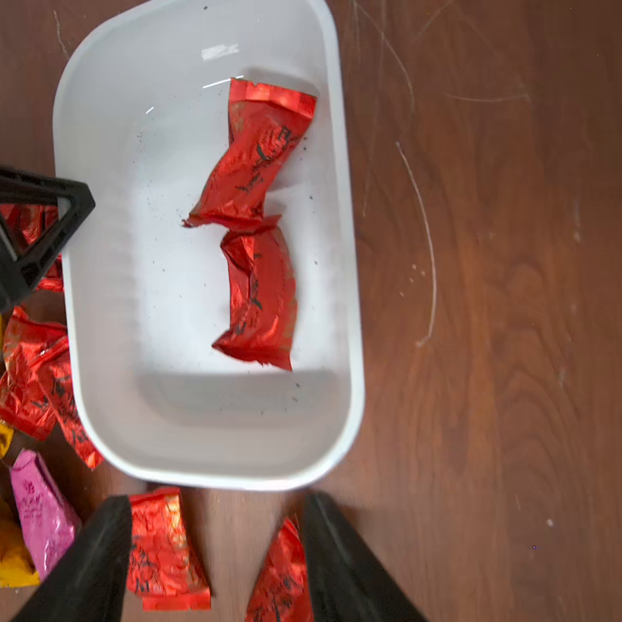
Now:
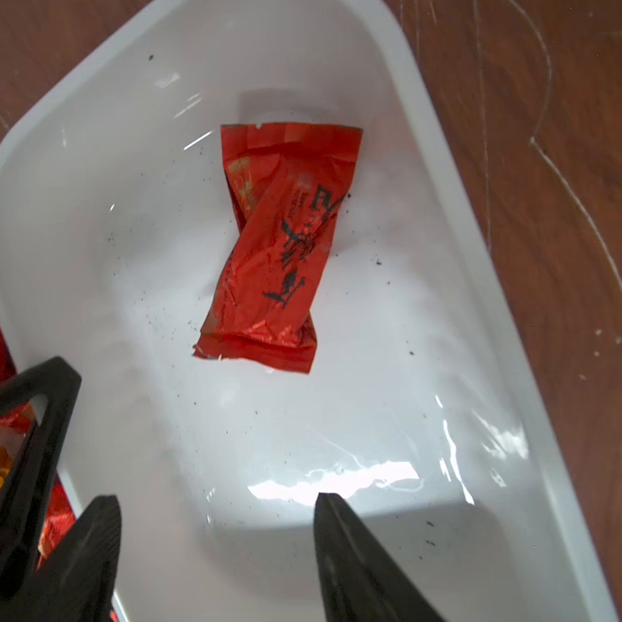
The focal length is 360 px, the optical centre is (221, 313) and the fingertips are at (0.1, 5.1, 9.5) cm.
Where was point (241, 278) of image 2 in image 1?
[223, 176]
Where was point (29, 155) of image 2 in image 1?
[108, 47]
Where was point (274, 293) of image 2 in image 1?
[242, 186]
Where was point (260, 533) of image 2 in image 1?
[183, 377]
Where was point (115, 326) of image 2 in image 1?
[125, 198]
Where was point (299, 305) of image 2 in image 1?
[257, 193]
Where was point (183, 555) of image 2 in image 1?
[123, 383]
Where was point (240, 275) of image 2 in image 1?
[223, 174]
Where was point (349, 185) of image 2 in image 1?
[304, 132]
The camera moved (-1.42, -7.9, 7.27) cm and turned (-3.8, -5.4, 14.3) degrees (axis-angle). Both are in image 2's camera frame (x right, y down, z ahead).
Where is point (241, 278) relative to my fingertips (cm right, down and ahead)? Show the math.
Match in image 1: (223, 176)
Lens distortion: small, but non-square pixels can throw off triangulation
Depth by eye ≈ 13.8 cm
Right of the camera = (x − centre x) × depth / focal length = (241 − 221) × 13.8 / 360 = 0.8 cm
Down from the camera = (y − centre y) × depth / focal length = (278 − 313) × 13.8 / 360 = -1.3 cm
From the fingertips = (right, down, depth) − fingertips = (0.8, -1.3, 13.8) − (0.1, 5.1, 9.5) = (0.7, -6.4, 4.3) cm
Is that point where the fingertips would close? no
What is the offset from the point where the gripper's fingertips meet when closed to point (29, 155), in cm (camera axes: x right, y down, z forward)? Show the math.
Match in image 1: (108, 47)
Lens distortion: small, but non-square pixels can throw off triangulation
Depth by eye ≈ 15.0 cm
Right of the camera ≈ -8.0 cm
Down from the camera ≈ -6.1 cm
From the fingertips = (right, down, depth) − fingertips = (-8.0, -6.1, 15.0) − (0.1, 5.1, 9.5) = (-8.1, -11.2, 5.5) cm
Is that point where the fingertips would close? no
